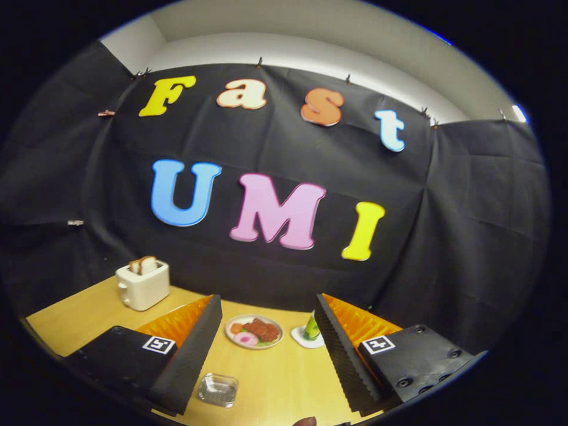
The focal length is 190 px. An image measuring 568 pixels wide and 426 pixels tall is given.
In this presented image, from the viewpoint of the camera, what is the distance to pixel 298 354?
1.505ft

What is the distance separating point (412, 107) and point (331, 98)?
56.7cm

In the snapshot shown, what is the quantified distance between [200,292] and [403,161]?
126.7cm

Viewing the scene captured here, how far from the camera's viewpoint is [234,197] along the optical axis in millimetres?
778

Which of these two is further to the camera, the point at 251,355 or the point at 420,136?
the point at 420,136

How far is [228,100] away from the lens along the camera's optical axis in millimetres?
748

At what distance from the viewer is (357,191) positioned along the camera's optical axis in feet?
2.710

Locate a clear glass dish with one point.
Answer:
(218, 389)

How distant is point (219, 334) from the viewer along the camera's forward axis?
50.6 cm

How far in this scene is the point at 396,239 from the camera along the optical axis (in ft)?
2.839

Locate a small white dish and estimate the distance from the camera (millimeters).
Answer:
(299, 337), 546 millimeters

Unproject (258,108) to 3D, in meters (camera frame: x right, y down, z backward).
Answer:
(-0.106, -0.547, -0.759)

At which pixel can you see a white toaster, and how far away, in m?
(142, 285), 0.492 m

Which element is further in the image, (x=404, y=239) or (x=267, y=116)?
(x=404, y=239)

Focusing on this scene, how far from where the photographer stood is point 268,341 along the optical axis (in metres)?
0.493

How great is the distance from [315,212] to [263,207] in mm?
217

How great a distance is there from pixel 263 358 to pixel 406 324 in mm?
806

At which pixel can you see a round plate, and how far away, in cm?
[251,318], 63.0 cm

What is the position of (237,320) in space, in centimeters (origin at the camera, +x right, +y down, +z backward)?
(-16.7, 45.4, -59.8)

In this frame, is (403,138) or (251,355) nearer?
(251,355)

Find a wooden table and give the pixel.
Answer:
(283,378)

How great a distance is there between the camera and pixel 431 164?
2.781 ft
